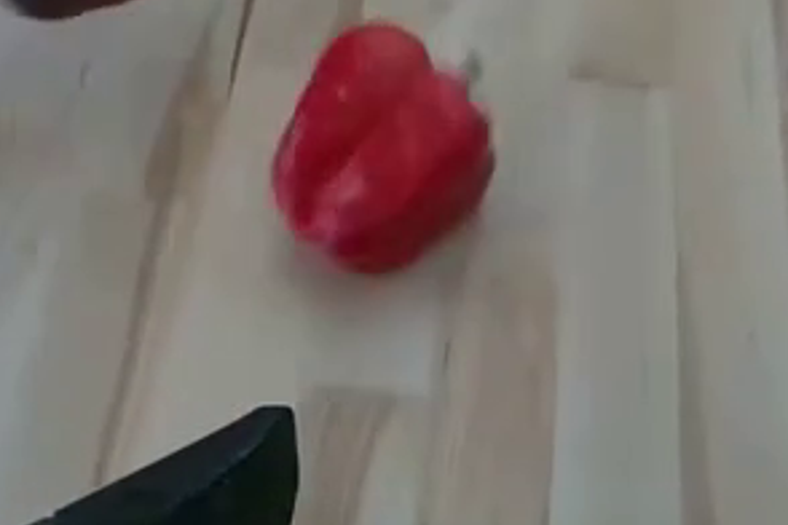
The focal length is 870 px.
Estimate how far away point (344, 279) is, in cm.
30.9
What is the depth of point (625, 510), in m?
0.286
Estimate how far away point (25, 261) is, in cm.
29.7
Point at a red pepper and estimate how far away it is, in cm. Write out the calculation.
Position in the image: (381, 167)
Edge pixels: (322, 249), (439, 69)
Apparent size = sqrt((439 - 322)^2 + (249 - 69)^2) = 215 px
Real size: about 7.0 cm
Distance = focal length * real size / apparent size = 870 * 7.0 / 215 = 28.3 cm
